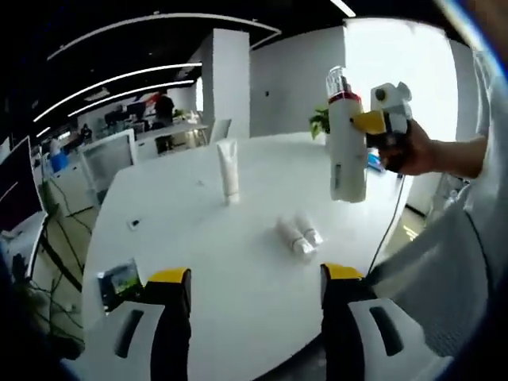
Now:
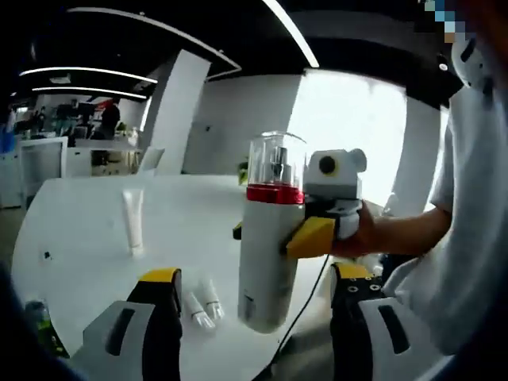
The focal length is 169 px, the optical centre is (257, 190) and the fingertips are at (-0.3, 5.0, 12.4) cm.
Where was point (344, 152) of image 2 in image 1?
[390, 85]
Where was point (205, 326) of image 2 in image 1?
[306, 251]
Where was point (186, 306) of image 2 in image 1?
[285, 237]
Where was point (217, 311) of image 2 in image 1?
[314, 237]
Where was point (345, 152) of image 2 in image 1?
[391, 85]
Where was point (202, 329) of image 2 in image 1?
[301, 255]
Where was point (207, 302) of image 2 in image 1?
[305, 230]
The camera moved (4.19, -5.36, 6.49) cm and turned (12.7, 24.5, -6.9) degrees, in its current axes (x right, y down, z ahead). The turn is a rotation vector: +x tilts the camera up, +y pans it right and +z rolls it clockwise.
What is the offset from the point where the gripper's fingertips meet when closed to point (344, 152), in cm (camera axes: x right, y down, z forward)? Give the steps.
Same point in image 1: (390, 85)
Lens distortion: too large to triangulate
Depth by eye ≈ 18.6 cm
Right of the camera ≈ 10.9 cm
Down from the camera ≈ -4.7 cm
Offset = (right, down, depth) − fingertips = (10.9, -4.7, 18.6) − (-0.3, 5.0, 12.4) = (11.2, -9.7, 6.2) cm
Between the fingers? no
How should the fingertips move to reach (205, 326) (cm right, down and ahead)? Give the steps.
Same point in image 1: (306, 251)
Lens distortion: too large to triangulate
Depth by eye ≈ 21.8 cm
Right of the camera ≈ -9.1 cm
Down from the camera ≈ 24.4 cm
Offset = (right, down, depth) − fingertips = (-9.1, 24.4, 21.8) − (-0.3, 5.0, 12.4) = (-8.8, 19.4, 9.4) cm
Between the fingers? no
